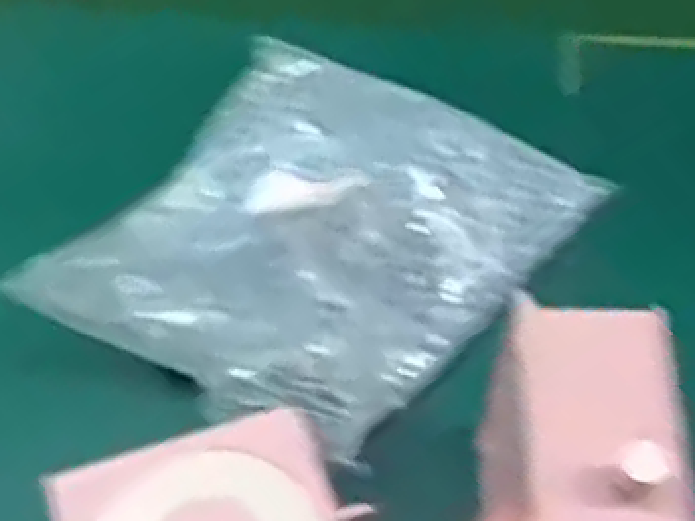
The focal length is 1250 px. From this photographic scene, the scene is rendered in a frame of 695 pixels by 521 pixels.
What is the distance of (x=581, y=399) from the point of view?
1.452 feet

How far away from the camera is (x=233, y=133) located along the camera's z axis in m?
0.607

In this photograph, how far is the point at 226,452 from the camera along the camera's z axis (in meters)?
0.482

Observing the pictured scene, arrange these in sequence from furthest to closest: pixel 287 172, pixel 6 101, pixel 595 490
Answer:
1. pixel 6 101
2. pixel 287 172
3. pixel 595 490

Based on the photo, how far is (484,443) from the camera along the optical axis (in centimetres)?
53.6

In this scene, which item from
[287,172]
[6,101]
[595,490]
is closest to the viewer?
[595,490]

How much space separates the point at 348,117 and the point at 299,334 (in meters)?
0.119

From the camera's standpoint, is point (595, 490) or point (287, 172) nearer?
point (595, 490)

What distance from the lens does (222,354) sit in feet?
1.794

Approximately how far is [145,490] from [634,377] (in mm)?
190

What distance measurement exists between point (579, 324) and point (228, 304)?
16.2 cm

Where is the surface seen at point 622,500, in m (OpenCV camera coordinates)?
(0.093, 0.081, 0.415)

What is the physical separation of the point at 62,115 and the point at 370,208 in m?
0.195

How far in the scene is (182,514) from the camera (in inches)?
18.59

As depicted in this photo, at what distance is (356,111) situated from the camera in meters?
0.606

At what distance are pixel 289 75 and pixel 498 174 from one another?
0.422 ft

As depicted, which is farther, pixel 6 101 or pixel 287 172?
pixel 6 101

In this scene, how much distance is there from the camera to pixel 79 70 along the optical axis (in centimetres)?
67.4

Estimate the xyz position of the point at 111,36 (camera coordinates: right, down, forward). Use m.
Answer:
(-0.128, -0.120, 0.688)

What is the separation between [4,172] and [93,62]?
0.080 meters

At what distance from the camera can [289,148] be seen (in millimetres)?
593

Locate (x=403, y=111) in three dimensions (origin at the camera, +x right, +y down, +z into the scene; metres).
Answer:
(0.027, -0.070, 0.602)
